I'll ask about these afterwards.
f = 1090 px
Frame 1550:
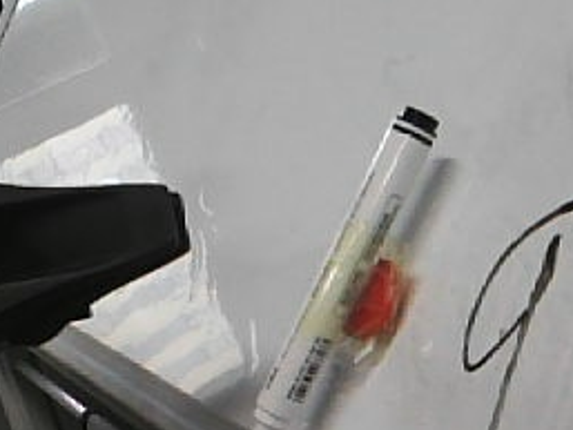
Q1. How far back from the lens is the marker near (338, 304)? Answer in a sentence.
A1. The camera is 36 cm from the marker near (338, 304).

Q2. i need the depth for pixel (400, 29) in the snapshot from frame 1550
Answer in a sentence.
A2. Its depth is about 43 cm.

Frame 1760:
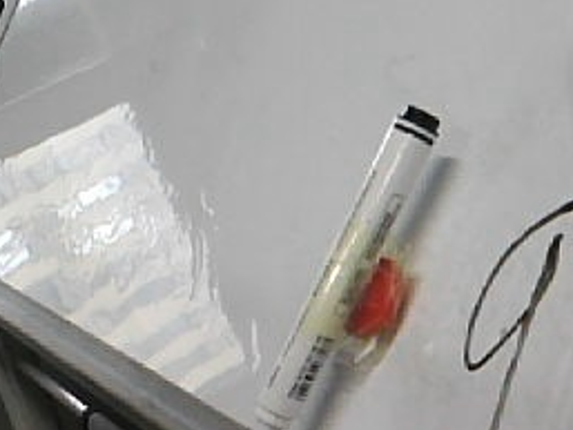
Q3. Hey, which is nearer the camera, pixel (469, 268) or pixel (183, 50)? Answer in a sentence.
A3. Pixel (469, 268) is closer to the camera.

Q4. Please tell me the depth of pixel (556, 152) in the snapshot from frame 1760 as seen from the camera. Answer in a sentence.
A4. That's 33 cm.

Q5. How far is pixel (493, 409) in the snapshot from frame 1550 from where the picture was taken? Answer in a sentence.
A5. Pixel (493, 409) in the snapshot from frame 1550 sits about 31 cm away.

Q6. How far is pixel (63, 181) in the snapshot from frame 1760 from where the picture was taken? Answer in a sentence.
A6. It's about 68 cm away.

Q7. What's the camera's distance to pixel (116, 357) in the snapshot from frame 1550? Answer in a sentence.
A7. The camera is 53 cm from pixel (116, 357) in the snapshot from frame 1550.

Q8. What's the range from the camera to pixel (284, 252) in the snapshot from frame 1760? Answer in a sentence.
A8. It's roughly 44 cm from the lens.

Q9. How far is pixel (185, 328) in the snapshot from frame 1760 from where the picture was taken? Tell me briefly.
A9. Maybe 49 cm.

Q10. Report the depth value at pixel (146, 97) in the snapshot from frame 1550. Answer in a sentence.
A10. It's about 61 cm away.

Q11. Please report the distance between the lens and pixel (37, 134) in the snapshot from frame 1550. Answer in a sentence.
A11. The camera is 74 cm from pixel (37, 134) in the snapshot from frame 1550.

